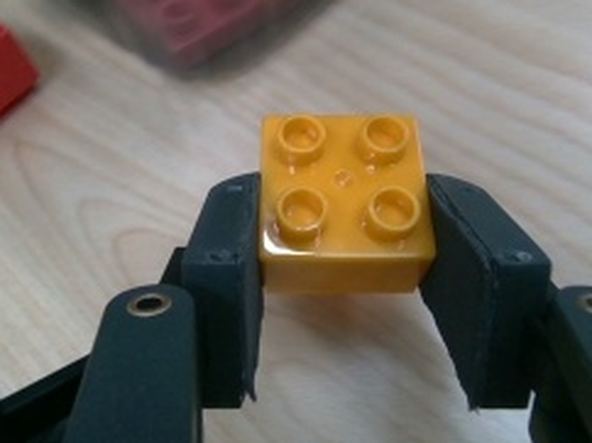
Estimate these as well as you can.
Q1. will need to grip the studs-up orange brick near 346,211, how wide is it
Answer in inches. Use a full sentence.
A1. Measured across, the studs-up orange brick near 346,211 comes to 1.1 inches.

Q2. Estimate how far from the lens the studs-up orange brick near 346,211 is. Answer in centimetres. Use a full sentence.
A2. The camera is separated from the studs-up orange brick near 346,211 by 9.0 centimetres.

